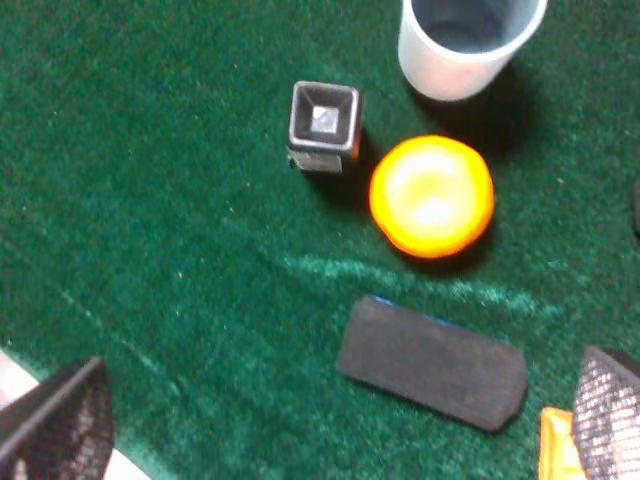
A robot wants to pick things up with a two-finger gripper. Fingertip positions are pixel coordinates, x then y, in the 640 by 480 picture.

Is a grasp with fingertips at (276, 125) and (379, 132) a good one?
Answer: Yes

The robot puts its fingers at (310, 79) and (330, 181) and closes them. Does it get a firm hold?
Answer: Yes

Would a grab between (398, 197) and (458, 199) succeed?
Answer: No

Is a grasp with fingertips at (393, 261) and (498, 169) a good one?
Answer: Yes

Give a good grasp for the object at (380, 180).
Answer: [[374, 241], [483, 155]]

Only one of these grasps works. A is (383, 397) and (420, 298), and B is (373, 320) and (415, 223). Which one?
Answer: A

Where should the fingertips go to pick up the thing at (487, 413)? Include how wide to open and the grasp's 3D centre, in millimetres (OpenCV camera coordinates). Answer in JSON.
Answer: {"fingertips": [[410, 412], [450, 304]], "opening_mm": 77, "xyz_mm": [76, 77, 405]}

